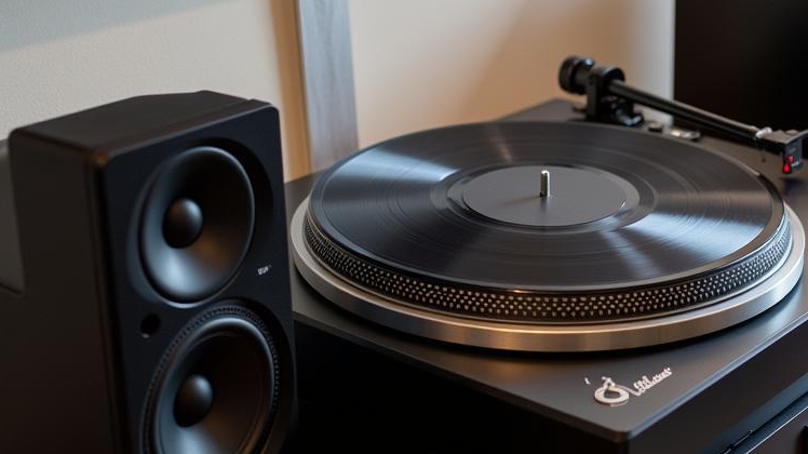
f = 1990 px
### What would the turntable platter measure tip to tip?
34.6cm or so.

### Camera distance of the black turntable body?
Roughly 120.0cm.

